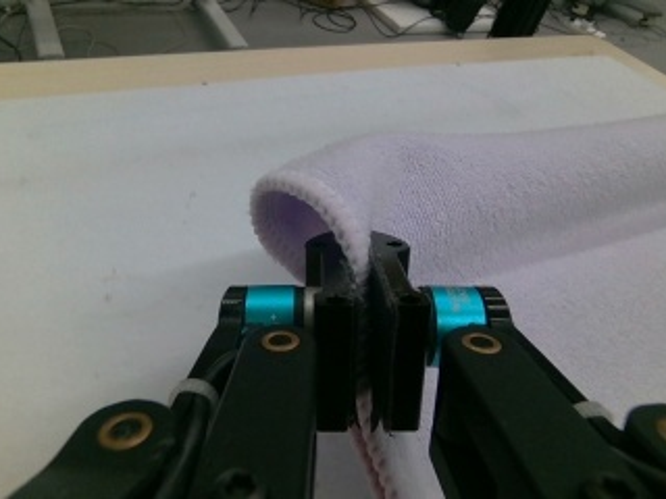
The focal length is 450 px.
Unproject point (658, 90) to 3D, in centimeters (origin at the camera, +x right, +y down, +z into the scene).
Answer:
(28.6, -14.0, 41.1)

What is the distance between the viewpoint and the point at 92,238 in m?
0.174

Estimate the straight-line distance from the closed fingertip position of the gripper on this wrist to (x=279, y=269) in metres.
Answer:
0.075

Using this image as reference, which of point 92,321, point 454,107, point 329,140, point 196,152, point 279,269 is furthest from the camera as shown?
point 454,107

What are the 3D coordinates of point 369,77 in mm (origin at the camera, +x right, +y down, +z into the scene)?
(24, -117, 310)

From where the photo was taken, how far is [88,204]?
185 mm

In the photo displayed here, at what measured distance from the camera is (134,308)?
0.158m

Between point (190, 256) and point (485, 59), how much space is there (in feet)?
1.078

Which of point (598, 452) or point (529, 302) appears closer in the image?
point (598, 452)

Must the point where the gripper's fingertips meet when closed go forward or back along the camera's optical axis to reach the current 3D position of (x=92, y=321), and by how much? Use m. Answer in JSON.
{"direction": "forward", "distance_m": 0.037}

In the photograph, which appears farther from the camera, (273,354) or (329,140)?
(329,140)

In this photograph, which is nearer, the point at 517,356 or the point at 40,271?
the point at 517,356

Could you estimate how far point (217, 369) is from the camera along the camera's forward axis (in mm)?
72

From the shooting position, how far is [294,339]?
0.233 feet

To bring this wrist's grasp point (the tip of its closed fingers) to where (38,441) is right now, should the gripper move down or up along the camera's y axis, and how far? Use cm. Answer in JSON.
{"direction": "down", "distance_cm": 4.8}

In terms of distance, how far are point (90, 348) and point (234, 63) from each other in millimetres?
228

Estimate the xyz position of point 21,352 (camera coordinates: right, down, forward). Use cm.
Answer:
(-10.0, 3.3, 13.9)

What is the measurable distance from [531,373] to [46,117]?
241mm

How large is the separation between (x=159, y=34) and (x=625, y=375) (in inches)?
69.12

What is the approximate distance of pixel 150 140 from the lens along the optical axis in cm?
22.0

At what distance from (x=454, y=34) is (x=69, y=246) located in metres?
2.236

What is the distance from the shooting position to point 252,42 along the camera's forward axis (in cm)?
165.6

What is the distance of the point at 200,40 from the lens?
1587mm

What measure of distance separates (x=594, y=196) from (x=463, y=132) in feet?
0.352

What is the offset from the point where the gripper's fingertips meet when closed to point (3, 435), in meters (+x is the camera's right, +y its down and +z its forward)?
(-0.097, 0.046, 0.009)

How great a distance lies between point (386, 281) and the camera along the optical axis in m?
0.085

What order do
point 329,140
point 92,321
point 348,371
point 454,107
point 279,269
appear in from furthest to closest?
point 454,107, point 329,140, point 279,269, point 92,321, point 348,371
